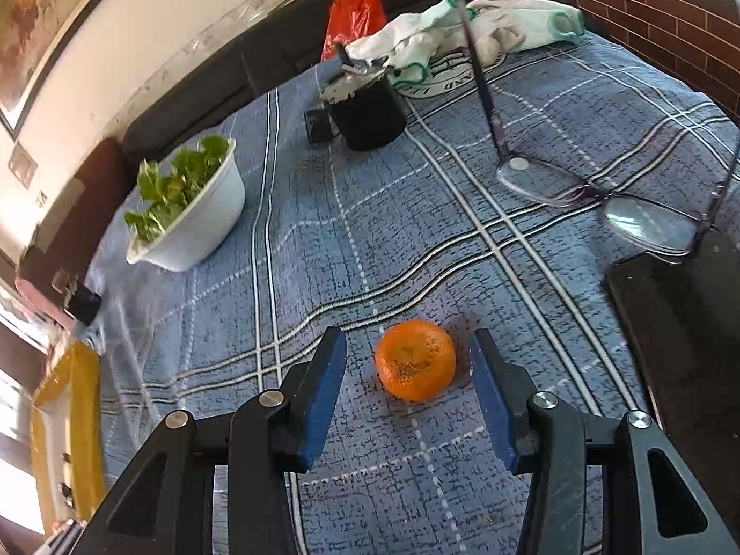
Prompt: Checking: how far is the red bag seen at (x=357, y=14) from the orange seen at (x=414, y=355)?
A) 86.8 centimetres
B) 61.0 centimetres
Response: A)

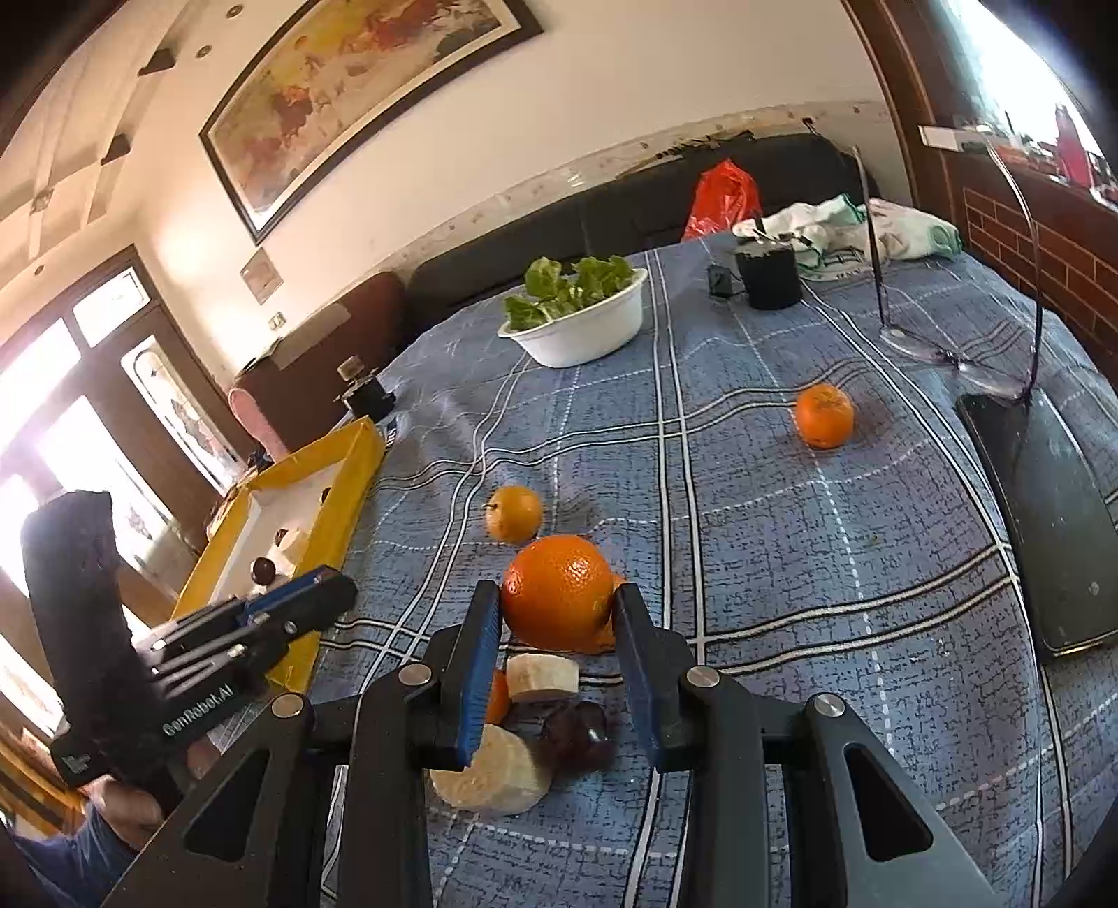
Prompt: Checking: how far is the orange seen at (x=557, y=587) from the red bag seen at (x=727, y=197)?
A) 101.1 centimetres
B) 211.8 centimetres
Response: A)

